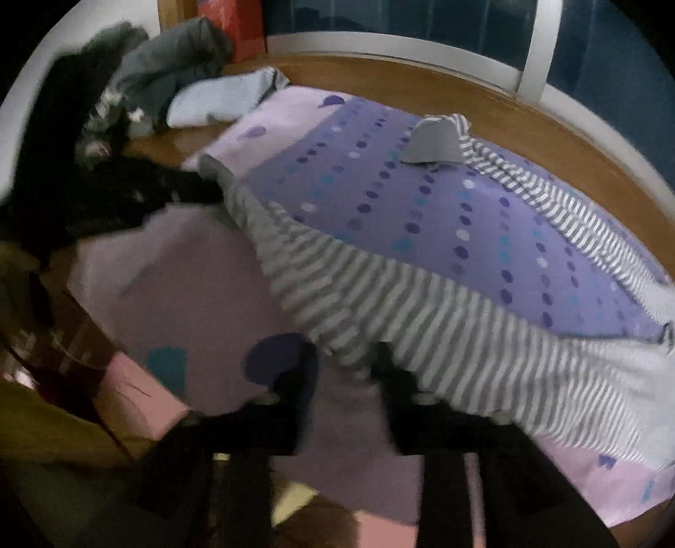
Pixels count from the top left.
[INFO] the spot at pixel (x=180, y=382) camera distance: 13.2 cm
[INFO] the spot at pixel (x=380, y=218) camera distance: 18.5 cm
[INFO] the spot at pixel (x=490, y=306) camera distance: 14.6 cm
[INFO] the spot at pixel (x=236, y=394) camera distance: 13.0 cm
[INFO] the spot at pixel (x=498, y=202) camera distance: 20.1 cm
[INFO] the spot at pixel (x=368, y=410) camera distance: 11.9 cm
